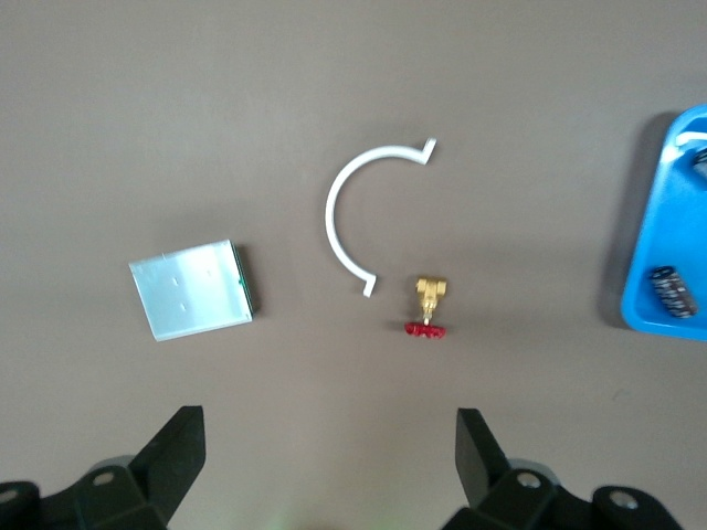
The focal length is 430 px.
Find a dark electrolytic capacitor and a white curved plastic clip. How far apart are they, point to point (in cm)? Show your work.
Dark electrolytic capacitor: pixel (671, 289), depth: about 50.2 cm
White curved plastic clip: pixel (389, 151), depth: about 49.2 cm
Offset across the image: about 37.1 cm
Depth offset = 50.2 - 49.2 = 1.0 cm
Total distance = sqrt(offset across the image^2 + depth offset^2) = sqrt(37.1^2 + 1.0^2) = 37.1 cm
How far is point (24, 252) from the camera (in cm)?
55.4
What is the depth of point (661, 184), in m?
0.477
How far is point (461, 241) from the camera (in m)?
0.531
